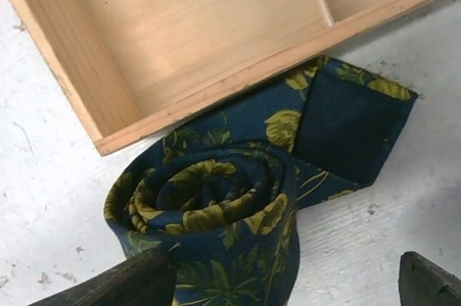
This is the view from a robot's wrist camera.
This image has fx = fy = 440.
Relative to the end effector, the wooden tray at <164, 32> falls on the left.
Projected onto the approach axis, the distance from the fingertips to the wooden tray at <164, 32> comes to 12.1 centimetres.
